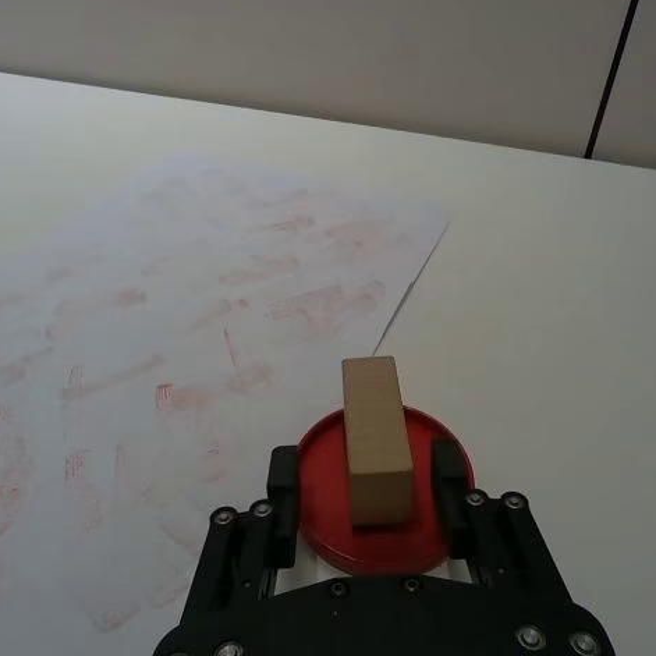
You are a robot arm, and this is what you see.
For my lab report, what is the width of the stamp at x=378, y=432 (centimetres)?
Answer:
1.9 centimetres, roughly.
